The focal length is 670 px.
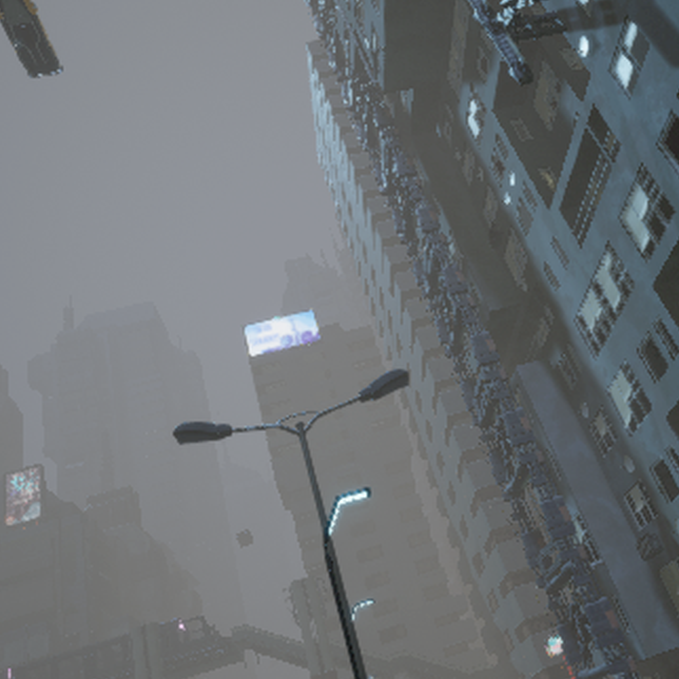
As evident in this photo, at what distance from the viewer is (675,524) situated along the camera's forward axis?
2113 centimetres

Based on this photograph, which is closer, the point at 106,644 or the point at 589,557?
the point at 589,557

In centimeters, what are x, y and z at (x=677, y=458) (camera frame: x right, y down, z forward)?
(1077, 377, 2054)

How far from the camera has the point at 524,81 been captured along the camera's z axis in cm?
1981

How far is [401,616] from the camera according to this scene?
70.4 m

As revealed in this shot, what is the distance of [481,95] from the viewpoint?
29.2m

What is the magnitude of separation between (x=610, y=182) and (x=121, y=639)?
57.8 m

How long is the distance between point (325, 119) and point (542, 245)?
53.1 metres

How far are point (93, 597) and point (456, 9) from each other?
7245cm

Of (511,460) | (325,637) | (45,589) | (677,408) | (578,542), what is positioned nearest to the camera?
(677,408)

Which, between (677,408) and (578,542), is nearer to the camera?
(677,408)

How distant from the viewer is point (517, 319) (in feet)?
102

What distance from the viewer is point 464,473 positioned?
49.1 meters

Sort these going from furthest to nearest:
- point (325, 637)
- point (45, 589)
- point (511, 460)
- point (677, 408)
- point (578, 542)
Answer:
point (45, 589), point (325, 637), point (511, 460), point (578, 542), point (677, 408)

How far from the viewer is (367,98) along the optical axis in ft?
128

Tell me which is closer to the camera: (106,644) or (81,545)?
(106,644)

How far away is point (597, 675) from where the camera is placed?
80.6 feet

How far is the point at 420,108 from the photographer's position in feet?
116

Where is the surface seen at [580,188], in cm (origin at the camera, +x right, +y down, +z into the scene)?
(875, -538, 2372)

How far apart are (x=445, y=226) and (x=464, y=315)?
5.70 m

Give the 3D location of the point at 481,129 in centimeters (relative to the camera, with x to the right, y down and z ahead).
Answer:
(663, -954, 3055)

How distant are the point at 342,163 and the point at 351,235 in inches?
351

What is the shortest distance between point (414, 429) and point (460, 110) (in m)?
40.1
